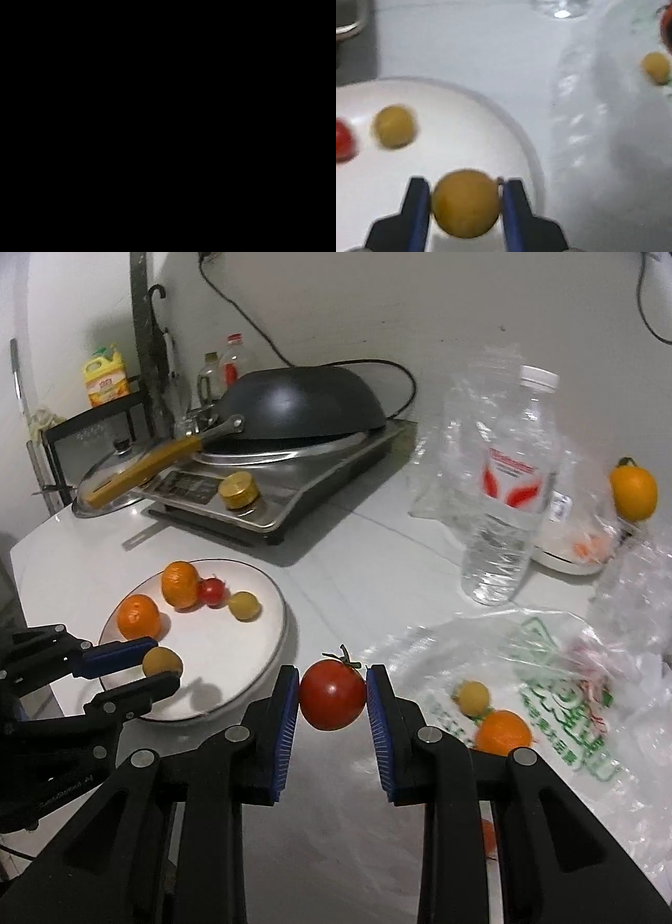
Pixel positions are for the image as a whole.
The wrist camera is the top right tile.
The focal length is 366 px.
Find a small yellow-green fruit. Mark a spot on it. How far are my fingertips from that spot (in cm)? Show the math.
Where the fingertips would meet: at (461, 195), depth ≈ 13.1 cm
Small yellow-green fruit: at (466, 204), depth ≈ 11.2 cm
Ahead = object depth − fingertip depth = 11.2 − 13.1 = -1.9 cm
Right of the fingertips ≈ 0.2 cm
Down from the fingertips ≈ -0.2 cm
Straight-line distance = √(ahead² + right² + down²) = √((-1.9)² + 0.2² + (-0.2)²) = 1.9 cm
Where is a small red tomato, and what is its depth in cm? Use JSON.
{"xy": [336, 138], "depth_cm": 20.7}
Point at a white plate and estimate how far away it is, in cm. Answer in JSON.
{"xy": [466, 120], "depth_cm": 21.8}
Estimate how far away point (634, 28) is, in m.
0.29
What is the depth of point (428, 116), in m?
0.23
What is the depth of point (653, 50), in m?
0.29
